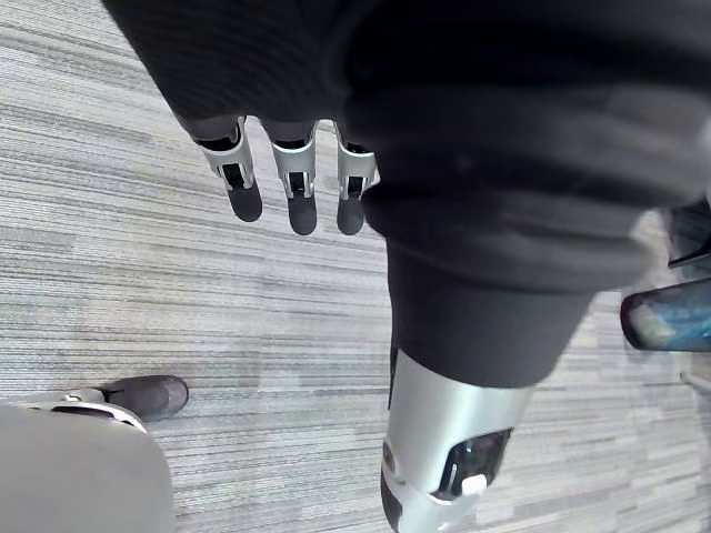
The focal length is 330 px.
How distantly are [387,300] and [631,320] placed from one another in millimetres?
840

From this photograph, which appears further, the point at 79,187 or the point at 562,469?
the point at 562,469

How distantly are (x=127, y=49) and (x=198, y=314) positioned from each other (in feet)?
1.558

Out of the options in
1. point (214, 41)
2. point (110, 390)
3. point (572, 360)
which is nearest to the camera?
point (214, 41)

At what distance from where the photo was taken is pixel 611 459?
0.916 metres

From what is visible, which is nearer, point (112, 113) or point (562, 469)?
point (112, 113)

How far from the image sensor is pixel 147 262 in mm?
538

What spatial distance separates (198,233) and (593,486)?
1.122 meters

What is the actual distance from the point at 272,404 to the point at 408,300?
585mm

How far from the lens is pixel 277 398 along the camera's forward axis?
58.9 centimetres

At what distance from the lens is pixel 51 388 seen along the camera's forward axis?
0.471 meters

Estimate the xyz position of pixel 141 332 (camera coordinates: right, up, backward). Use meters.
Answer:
(-0.346, -0.086, -0.522)

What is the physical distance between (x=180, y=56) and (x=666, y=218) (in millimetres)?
1740

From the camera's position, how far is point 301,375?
1.997 feet

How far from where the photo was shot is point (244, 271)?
0.594 m

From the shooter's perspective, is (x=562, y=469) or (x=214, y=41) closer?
(x=214, y=41)

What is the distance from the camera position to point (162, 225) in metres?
0.554

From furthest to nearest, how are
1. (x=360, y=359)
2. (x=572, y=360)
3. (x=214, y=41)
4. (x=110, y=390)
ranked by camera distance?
(x=572, y=360) > (x=360, y=359) > (x=110, y=390) > (x=214, y=41)

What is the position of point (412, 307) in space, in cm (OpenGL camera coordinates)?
(1.0, -0.6, -6.7)

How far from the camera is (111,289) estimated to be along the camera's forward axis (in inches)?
20.29

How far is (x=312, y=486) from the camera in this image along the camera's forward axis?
592mm

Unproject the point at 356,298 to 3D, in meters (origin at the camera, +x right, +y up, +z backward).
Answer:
(-0.015, -0.042, -0.673)

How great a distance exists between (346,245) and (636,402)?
1.027 metres
